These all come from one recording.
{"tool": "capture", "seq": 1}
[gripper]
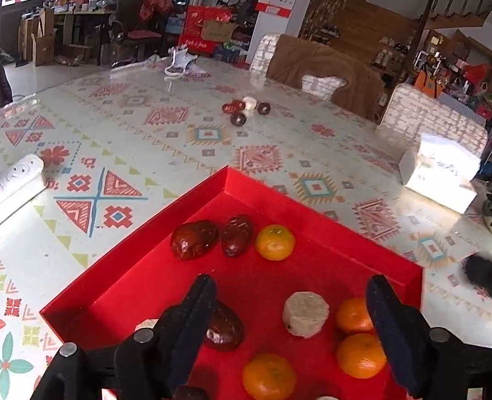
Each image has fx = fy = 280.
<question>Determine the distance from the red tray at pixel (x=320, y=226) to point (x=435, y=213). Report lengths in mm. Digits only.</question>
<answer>265</answer>
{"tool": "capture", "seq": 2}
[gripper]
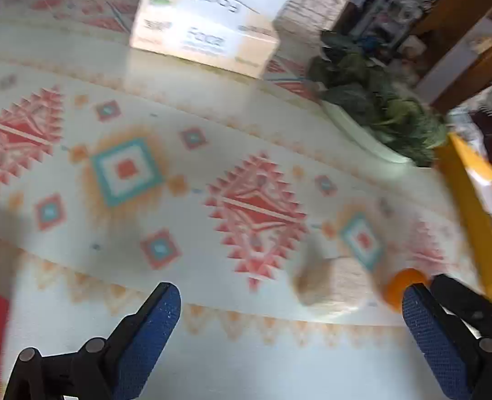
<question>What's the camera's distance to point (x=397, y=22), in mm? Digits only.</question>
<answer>2743</answer>
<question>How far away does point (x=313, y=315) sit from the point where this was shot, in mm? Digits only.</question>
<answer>160</answer>
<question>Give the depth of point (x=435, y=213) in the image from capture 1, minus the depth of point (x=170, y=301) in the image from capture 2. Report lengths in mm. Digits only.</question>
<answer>283</answer>
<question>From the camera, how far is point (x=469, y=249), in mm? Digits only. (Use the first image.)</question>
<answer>329</answer>
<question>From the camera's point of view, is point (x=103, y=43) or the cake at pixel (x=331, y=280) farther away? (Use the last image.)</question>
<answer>point (x=103, y=43)</answer>
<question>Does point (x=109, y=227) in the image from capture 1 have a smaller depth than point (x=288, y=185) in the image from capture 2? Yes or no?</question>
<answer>No.</answer>
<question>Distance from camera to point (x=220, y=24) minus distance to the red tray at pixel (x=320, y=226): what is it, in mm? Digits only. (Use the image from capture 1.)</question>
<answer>2053</answer>
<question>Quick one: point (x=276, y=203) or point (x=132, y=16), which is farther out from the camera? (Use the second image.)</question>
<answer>point (x=132, y=16)</answer>
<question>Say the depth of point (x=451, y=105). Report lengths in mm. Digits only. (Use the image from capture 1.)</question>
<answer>2135</answer>
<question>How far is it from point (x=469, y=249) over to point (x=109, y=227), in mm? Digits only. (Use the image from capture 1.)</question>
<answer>486</answer>
